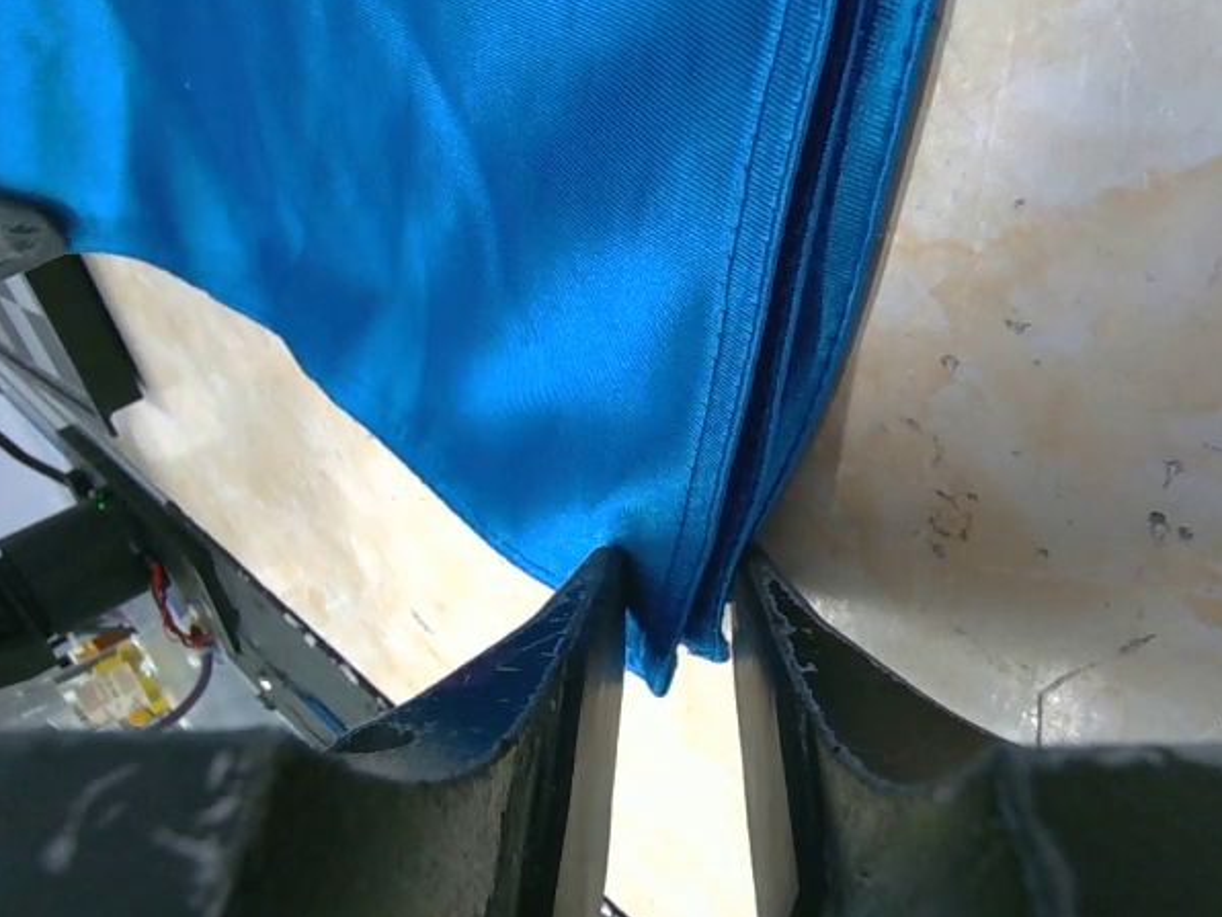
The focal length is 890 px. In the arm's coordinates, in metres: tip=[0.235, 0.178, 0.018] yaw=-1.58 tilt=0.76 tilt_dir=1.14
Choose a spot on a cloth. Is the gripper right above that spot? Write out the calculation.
Cloth: pixel (513, 163)
Going straight down, the gripper lands at: (680, 563)
Error right in the picture: about -0.036 m
Error up in the picture: about 0.060 m
Picture right, in the arm's axes = (cos(yaw), sin(yaw)) = (cos(-1.58), sin(-1.58)) = (-0.009, -1.000)
Picture up, in the arm's axes = (-sin(yaw), cos(yaw)) = (1.000, -0.009)
Move = error right * picture right + error up * picture up = -0.036 * (-0.009, -1.000) + 0.060 * (1.000, -0.009) = (0.060, 0.035) m
Target = tip + move = (0.235, 0.178) + (0.060, 0.035) = (0.295, 0.213) m
Distance to move = sqrt(0.060^2 + 0.035^2) = 0.069 m
Lined up (within 0.02 m)? 0.069 >= 0.02, so no
